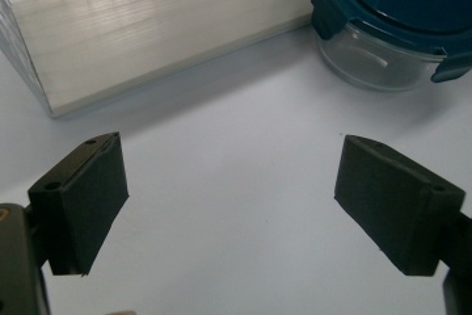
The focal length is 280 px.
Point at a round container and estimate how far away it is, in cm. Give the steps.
Pixel: (375, 64)
Opposite edges: (317, 42), (429, 80)
Span in the image = sqrt((429 - 317)**2 + (80 - 42)**2) = 118 px
Real span ~ 10.9 cm
Depth = focal length * real span / span in the image = 280 * 10.9 / 118 = 25.9 cm
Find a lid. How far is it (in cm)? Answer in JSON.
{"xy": [438, 28], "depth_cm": 21.3}
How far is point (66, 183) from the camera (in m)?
0.07
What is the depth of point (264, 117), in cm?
24.9
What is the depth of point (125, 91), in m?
0.25
